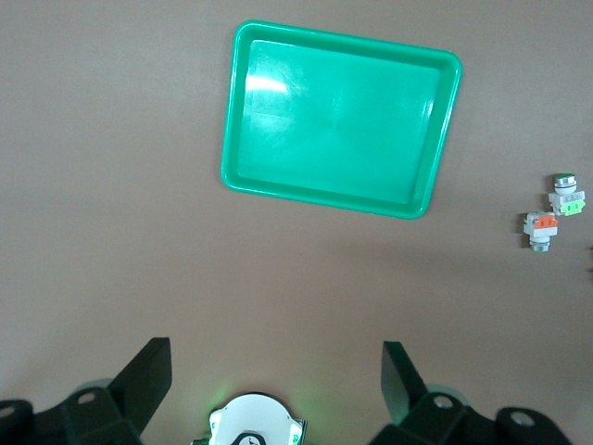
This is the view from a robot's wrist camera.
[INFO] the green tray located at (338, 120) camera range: 0.57 meters
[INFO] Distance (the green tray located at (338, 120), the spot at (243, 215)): 0.22 meters
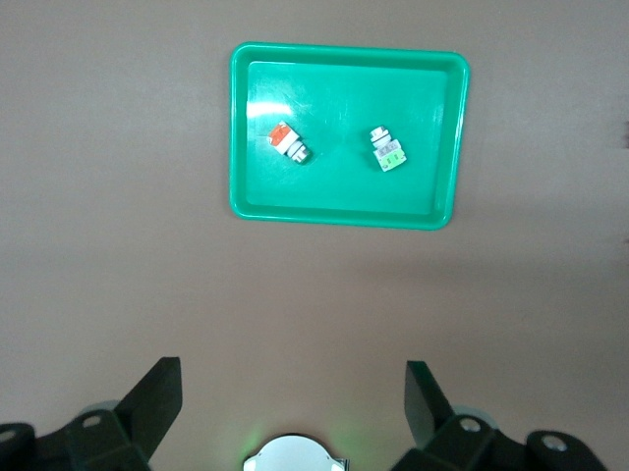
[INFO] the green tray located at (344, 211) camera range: 0.60 meters
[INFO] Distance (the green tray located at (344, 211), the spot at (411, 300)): 0.19 meters
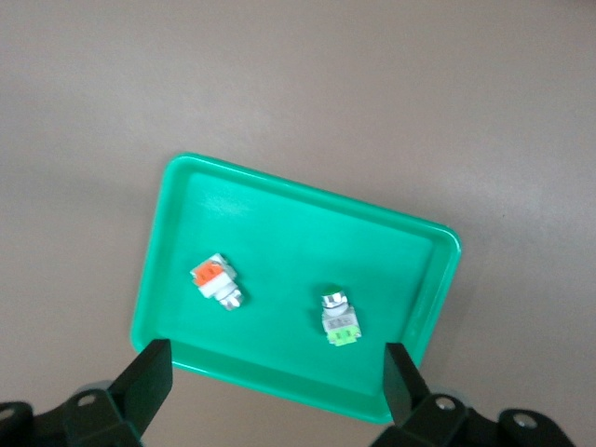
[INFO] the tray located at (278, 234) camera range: 0.43 meters
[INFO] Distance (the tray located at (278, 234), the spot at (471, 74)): 0.28 meters
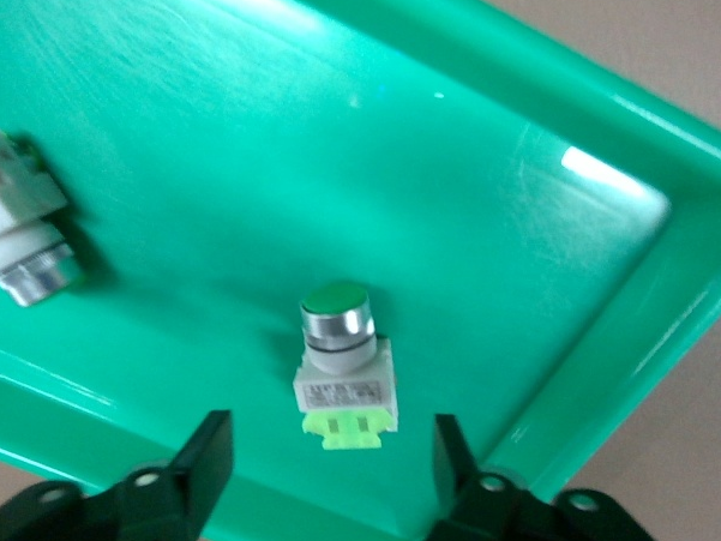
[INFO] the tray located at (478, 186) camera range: 0.17 meters
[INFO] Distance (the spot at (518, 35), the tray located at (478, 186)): 0.05 meters
